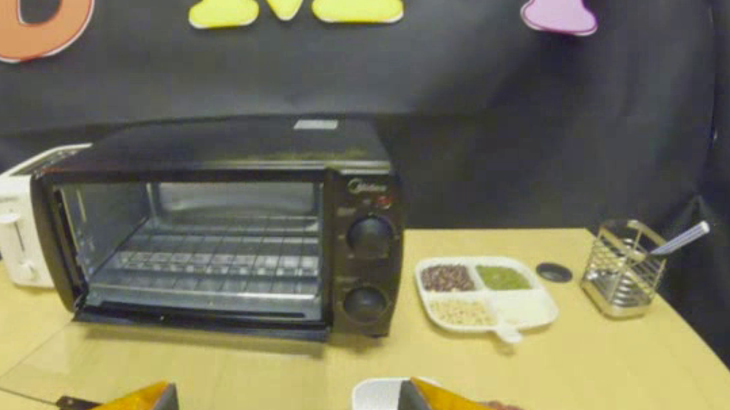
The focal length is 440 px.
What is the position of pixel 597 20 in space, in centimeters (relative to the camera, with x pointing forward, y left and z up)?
(67.4, -46.6, 40.1)

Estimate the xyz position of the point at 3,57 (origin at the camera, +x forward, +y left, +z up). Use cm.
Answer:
(55.5, 65.4, 33.5)

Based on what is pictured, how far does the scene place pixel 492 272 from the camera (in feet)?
1.72

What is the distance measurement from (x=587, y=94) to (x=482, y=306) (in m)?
0.54

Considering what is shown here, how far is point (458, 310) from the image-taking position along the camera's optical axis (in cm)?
45.0

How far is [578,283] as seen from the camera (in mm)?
523

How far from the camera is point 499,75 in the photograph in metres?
0.69

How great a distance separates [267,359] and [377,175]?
0.22 m

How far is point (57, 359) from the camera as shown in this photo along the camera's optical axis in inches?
12.79

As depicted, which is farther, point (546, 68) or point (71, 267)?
point (546, 68)

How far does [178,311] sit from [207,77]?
0.45 metres

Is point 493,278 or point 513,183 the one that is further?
point 513,183

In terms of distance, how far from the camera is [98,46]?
0.59 meters

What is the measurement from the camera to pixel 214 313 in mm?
388

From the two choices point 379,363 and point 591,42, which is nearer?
point 379,363

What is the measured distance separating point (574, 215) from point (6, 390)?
0.95 meters

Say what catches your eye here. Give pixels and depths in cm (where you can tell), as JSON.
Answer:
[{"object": "toaster oven", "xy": [226, 229], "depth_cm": 54.9}, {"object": "divided dish", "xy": [488, 290], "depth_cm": 47.9}, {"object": "wire caddy", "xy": [623, 271]}]

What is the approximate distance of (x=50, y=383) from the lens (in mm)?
292
